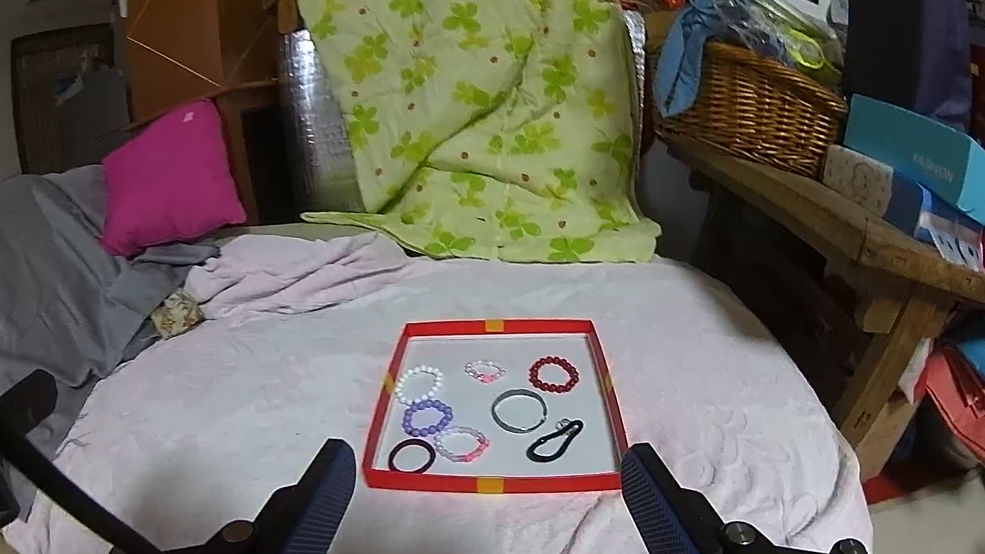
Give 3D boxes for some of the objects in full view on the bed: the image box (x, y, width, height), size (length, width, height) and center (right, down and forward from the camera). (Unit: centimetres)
red shallow box: [362, 319, 265, 174], [28.4, 27.6, 3.4], [0.5, 13.8, 48.4] cm

